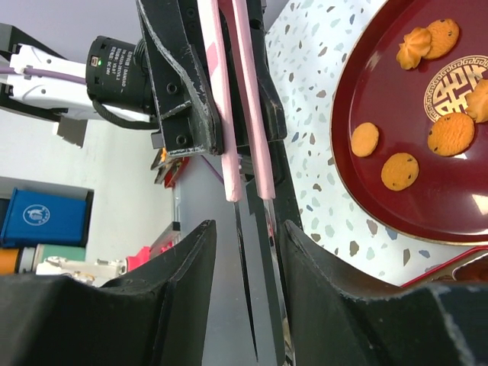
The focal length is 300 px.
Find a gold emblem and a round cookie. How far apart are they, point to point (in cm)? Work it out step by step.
Gold emblem: at (456, 80), depth ≈ 29.7 cm
Round cookie: at (451, 135), depth ≈ 28.7 cm
Difference in the image plane ≈ 5.8 cm
Depth difference = 29.7 − 28.7 = 1.0 cm
Total distance = √(difference in the image plane² + depth difference²) = √(5.8² + 1.0²) = 5.9 cm
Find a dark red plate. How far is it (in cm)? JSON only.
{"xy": [443, 209], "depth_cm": 29.0}
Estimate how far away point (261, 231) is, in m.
0.55
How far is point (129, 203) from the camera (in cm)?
223.5
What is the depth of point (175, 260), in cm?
9.1
